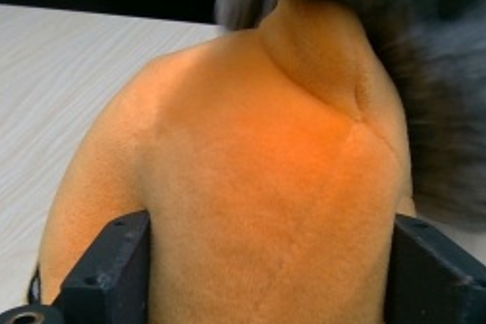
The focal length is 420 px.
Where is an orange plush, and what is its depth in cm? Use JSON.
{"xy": [245, 141], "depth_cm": 8.9}
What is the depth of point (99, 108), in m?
0.321
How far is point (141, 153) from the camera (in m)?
0.099
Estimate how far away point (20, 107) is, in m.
0.327
